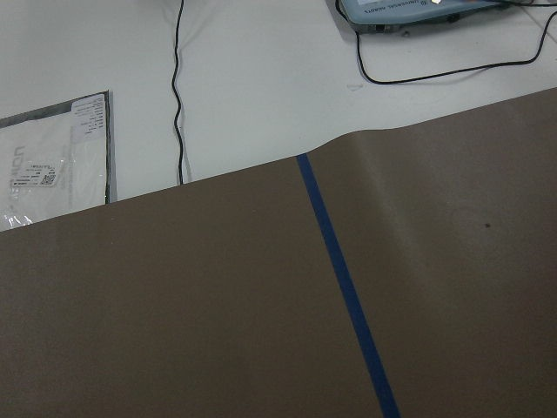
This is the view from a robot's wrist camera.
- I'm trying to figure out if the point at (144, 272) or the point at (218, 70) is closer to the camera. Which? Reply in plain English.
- Going with the point at (144, 272).
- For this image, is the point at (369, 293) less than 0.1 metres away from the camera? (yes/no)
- no
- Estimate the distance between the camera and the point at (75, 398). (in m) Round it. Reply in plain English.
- The camera is 0.29 metres from the point at (75, 398).
